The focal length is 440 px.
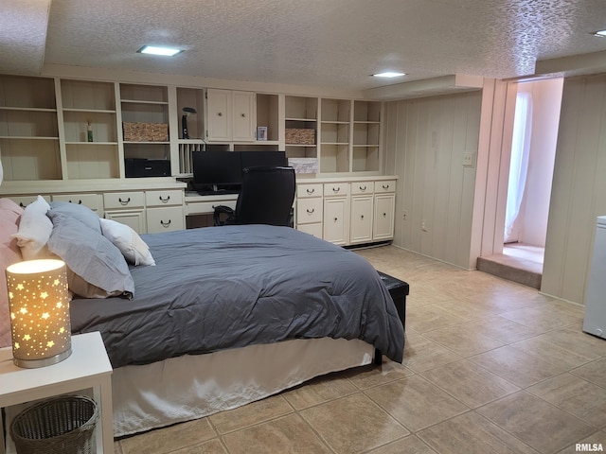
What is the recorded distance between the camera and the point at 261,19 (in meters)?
2.39

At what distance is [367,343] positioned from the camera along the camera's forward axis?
2619 millimetres

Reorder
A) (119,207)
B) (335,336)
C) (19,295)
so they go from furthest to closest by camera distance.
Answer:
(119,207) → (335,336) → (19,295)

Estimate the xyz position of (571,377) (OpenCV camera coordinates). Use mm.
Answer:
(1604, 902, 2611)

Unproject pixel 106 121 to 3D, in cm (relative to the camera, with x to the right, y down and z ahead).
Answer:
(-206, -110, 457)

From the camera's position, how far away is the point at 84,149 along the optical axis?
452cm

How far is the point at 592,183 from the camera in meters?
3.58

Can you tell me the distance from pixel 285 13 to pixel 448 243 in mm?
3563

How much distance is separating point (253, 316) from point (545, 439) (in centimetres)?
150

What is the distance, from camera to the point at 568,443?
2023mm

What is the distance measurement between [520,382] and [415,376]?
601 millimetres

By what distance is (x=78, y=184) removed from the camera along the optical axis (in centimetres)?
424

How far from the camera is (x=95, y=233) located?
223 centimetres

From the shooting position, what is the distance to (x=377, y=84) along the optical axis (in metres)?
5.02

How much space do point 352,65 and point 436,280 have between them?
7.43 ft

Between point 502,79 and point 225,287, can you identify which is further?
point 502,79

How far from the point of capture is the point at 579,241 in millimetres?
3701

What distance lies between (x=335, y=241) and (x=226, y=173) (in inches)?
63.4

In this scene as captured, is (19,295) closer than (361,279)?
Yes

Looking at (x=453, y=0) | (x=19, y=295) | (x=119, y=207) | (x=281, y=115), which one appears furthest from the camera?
(x=281, y=115)

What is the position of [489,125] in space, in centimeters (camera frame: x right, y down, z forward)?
(195, -107, 459)

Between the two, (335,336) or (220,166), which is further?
(220,166)

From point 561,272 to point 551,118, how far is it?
2340mm
